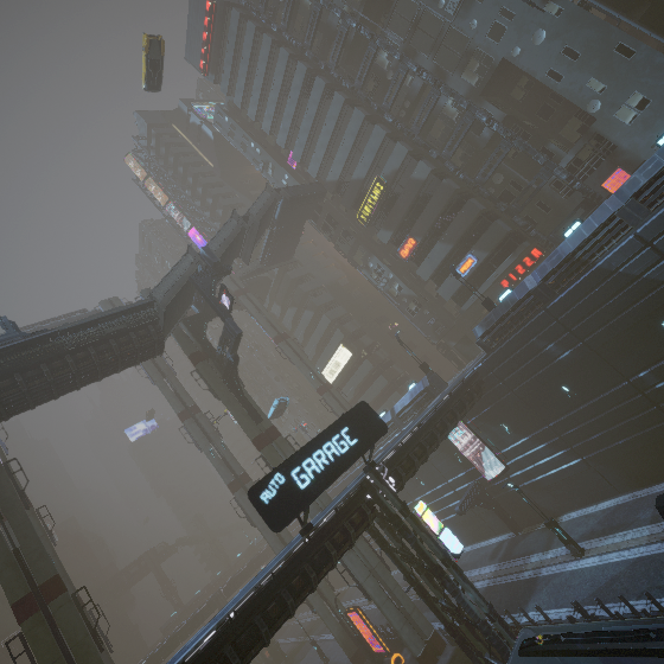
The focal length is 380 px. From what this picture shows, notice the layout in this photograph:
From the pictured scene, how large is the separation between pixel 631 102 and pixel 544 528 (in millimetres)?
31373

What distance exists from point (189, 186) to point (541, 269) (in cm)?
6110

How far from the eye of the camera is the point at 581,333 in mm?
22875

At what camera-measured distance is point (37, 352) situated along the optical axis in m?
22.0

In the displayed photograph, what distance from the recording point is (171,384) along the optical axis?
40814 millimetres

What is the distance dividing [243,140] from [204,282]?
107 feet

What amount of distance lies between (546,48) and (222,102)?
196ft

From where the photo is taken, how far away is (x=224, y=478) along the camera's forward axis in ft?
122

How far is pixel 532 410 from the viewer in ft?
88.4

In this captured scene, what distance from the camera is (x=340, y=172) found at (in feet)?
137

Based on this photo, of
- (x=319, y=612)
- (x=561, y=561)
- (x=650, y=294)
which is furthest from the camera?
(x=319, y=612)

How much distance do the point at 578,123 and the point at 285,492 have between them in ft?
124

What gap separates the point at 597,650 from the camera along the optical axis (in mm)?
10377

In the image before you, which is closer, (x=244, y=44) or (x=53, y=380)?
(x=53, y=380)

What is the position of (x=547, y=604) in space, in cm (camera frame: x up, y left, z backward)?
(-1555, -1228, -2181)

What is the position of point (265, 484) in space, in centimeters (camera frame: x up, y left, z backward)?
(-625, 276, -1551)

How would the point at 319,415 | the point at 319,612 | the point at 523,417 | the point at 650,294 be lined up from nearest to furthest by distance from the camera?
the point at 650,294
the point at 523,417
the point at 319,612
the point at 319,415

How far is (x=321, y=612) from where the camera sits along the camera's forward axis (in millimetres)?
33322

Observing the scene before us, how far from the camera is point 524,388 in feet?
87.0

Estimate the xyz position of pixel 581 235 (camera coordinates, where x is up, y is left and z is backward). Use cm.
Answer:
(547, -1410, -2168)

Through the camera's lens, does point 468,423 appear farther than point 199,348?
No

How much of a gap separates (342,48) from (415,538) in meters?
43.1

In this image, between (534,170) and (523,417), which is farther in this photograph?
(534,170)
